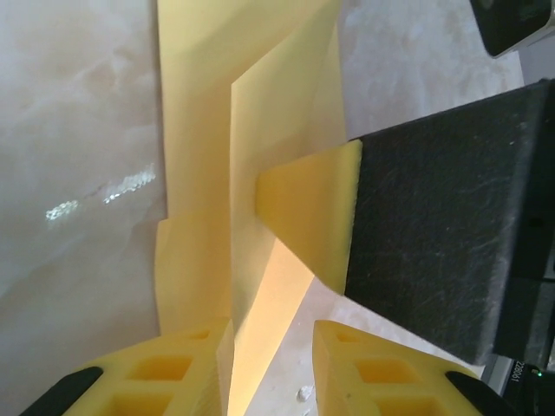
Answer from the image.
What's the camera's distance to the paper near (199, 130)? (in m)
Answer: It's about 0.116 m away.
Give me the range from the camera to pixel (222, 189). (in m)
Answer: I'd say 0.120 m.
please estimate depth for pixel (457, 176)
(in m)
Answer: Roughly 0.062 m.
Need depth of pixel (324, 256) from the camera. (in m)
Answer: Estimated at 0.080 m.
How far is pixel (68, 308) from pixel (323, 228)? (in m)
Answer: Around 0.070 m.
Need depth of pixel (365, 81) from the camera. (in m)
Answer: It's 0.179 m away.
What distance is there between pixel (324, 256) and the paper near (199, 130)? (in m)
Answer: roughly 0.064 m
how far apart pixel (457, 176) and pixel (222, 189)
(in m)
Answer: They're about 0.078 m apart.
